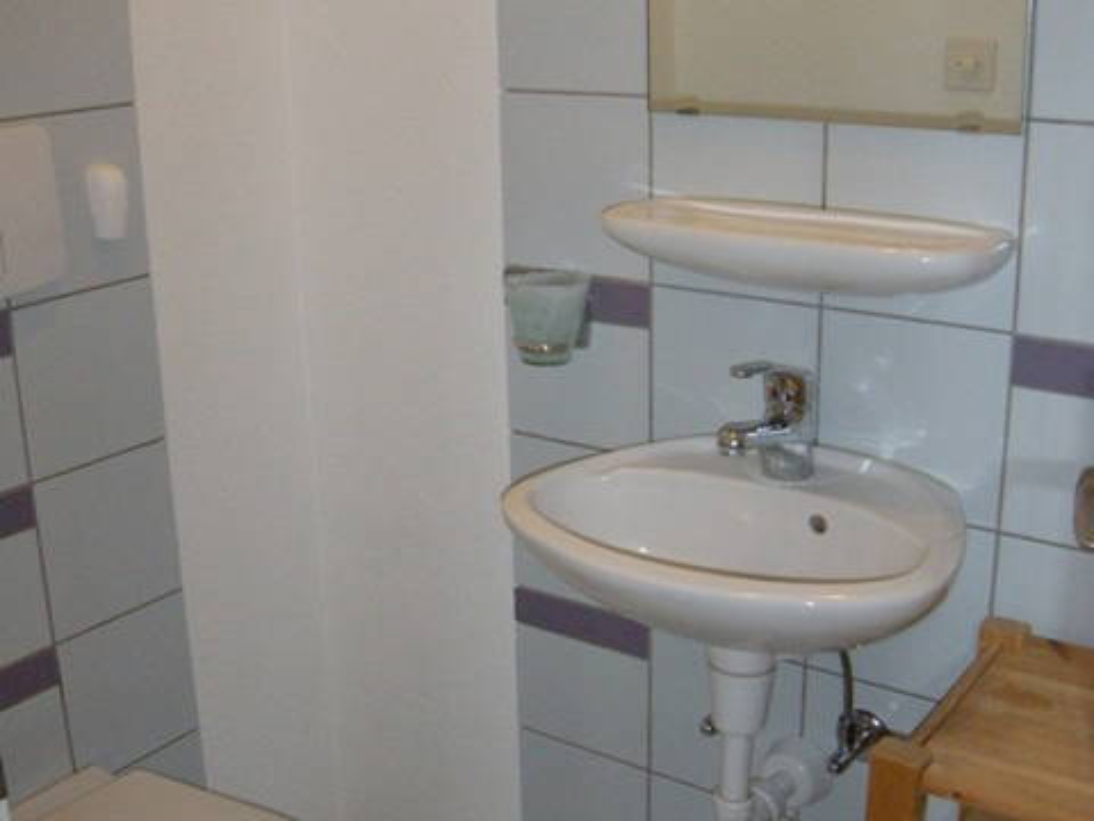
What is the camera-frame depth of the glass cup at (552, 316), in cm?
161.6
